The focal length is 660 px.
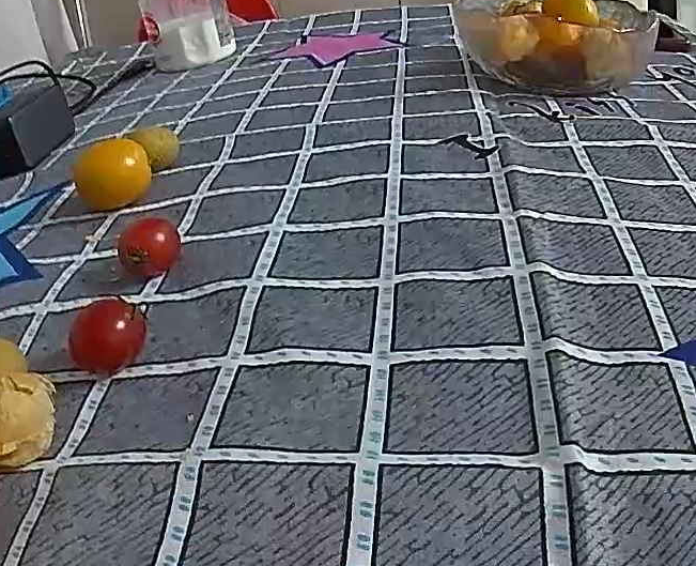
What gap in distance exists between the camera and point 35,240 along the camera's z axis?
0.288 m

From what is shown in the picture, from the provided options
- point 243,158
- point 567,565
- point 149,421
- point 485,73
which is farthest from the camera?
point 485,73

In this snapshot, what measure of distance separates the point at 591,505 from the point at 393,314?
0.282 ft

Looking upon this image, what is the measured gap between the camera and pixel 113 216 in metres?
0.294

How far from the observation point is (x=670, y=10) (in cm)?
134.1

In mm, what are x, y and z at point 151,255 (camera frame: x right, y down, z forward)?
(-70, -12, 232)

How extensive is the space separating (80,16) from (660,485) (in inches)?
67.19

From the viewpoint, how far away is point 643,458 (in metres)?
0.142

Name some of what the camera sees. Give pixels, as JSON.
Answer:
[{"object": "glass bowl", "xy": [557, 40]}]

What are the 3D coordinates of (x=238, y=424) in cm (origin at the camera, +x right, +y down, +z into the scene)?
(-2.8, 3.6, 16.6)

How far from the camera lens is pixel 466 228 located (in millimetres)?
236

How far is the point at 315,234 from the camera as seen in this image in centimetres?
24.5

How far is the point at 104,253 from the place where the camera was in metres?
0.265

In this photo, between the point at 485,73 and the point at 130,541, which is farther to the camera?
the point at 485,73

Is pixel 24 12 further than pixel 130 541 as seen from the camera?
Yes

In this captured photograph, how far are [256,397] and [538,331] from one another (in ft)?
0.267

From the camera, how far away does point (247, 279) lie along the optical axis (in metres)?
0.224

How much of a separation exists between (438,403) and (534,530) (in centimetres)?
4.4
